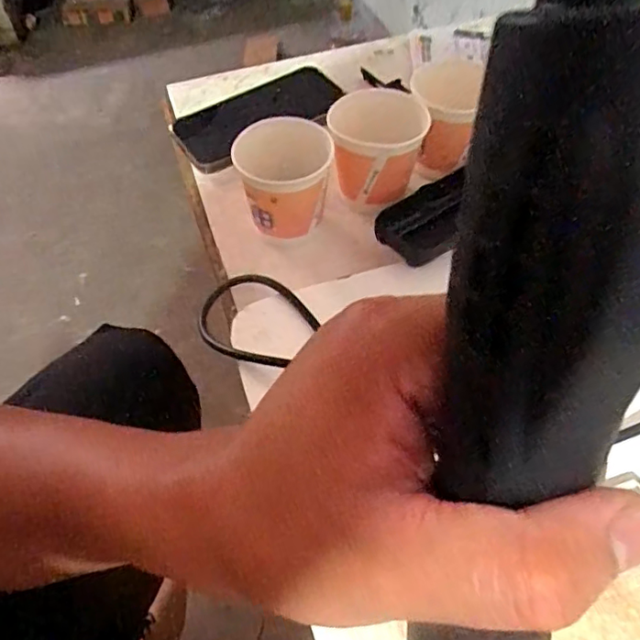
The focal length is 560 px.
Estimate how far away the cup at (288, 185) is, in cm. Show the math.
Edges: (282, 116), (282, 240)
True size ≈ 9.2 cm
Size in the image = 240 - 116 = 124 px
Depth = focal length × true size / size in the image = 560 × 9.2 / 124 = 41.5 cm
